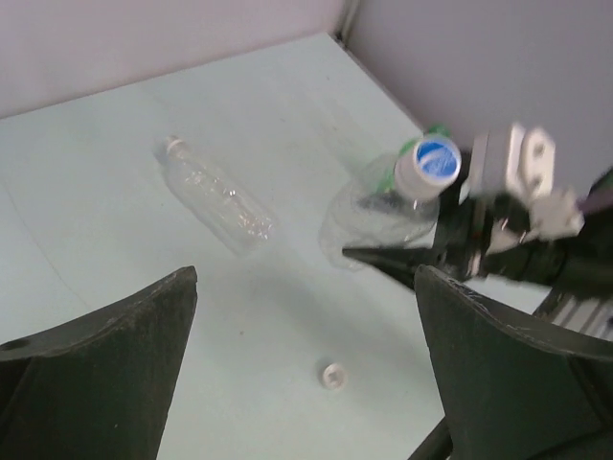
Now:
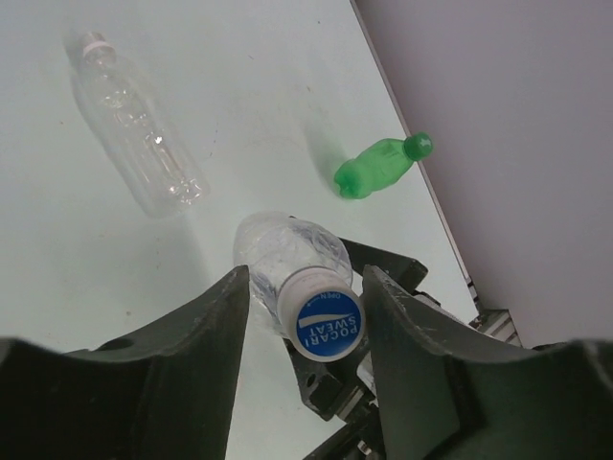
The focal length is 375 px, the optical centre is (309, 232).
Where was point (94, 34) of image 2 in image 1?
[170, 137]
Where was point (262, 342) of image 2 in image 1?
[357, 337]
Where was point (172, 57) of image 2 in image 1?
[226, 137]
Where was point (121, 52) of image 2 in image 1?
[190, 144]
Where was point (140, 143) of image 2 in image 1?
[219, 203]
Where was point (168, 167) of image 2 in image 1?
[243, 215]
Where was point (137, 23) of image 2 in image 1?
[196, 122]
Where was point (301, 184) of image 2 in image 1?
[351, 202]
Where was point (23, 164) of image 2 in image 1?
[144, 238]
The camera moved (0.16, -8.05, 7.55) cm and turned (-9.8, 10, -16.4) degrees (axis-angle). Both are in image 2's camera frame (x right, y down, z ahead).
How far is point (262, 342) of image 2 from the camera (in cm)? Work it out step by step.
Same point in image 1: (357, 337)
Lens distortion: small
With the camera's turn undone = (357, 337) rotated by (9.8, -10, 16.4) degrees = (270, 271)
Disparity in y = 271 - 342 = -71 px
Pixels from centre = 271 - 232 = 39 px
Depth = (focal length * move down - pixels from centre * move ahead) / disparity = (375 * (-8.05) - 39 * 7.55) / (-71) = (-3018.75 - 294.45) / (-71) = -3313.2 / (-71) = 46.7 cm
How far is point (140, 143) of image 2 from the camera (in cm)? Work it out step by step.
Same point in image 1: (219, 203)
Lens distortion: small
With the camera's turn undone = (219, 203) rotated by (9.8, -10, 16.4) degrees = (165, 97)
Disparity in y = 97 - 143 = -46 px
Pixels from centre = 97 - 232 = -135 px
Depth = (focal length * move down - pixels from centre * move ahead) / disparity = (375 * (-8.05) - (-135) * 7.55) / (-46) = (-3018.75 - (-1019.25)) / (-46) = -1999.5 / (-46) = 43.5 cm
